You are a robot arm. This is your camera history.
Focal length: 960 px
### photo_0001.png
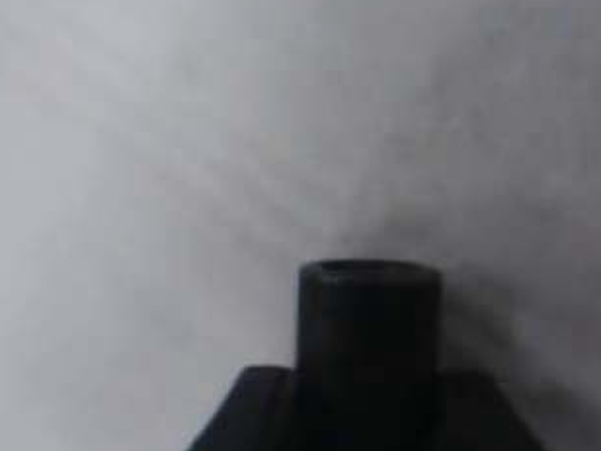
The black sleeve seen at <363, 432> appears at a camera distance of 10.8 cm.
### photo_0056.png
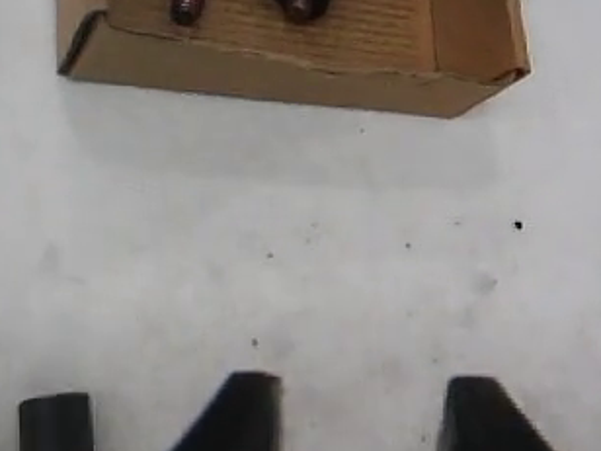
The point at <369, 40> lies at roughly 34.6 cm from the camera.
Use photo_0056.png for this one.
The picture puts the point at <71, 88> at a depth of 29.2 cm.
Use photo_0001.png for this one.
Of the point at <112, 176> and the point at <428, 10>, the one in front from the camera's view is the point at <428, 10>.
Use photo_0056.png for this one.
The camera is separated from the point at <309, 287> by 30.6 cm.
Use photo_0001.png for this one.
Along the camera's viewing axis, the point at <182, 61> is 13.6 cm out.
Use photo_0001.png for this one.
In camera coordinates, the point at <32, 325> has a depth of 15.3 cm.
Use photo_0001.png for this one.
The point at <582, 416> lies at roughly 12.1 cm from the camera.
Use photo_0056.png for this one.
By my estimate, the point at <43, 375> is 26.3 cm from the camera.
